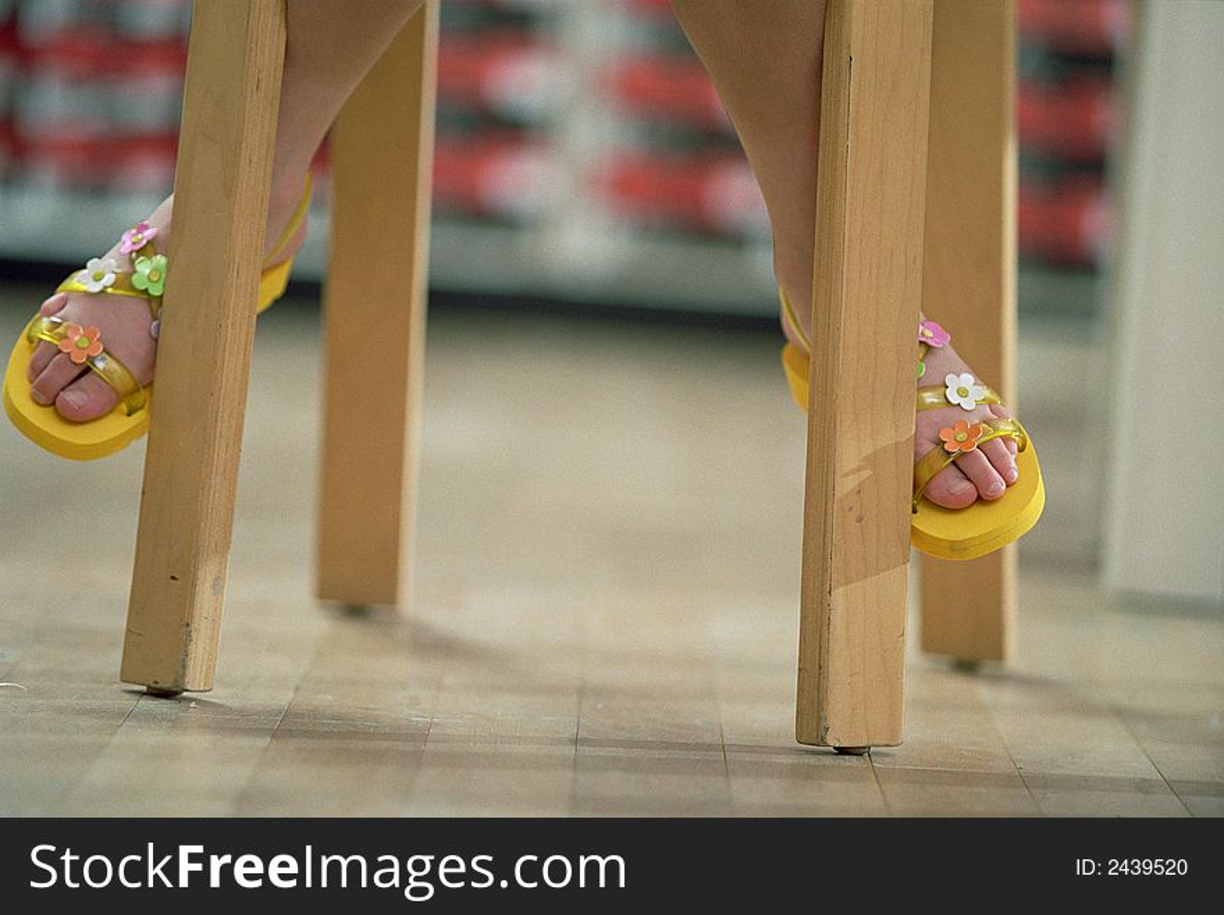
Q1. how far away is the yellow flip flop near column 954, row 442 from the camera in this shot
A1. around 1032 mm

Q2. how far away is the spot at column 223, row 376 from the camera in this shot
A2. around 1021 mm

Q3. how far away is the flip flop strap near column 93, row 363 from the camera in this shot
A3. around 1038 mm

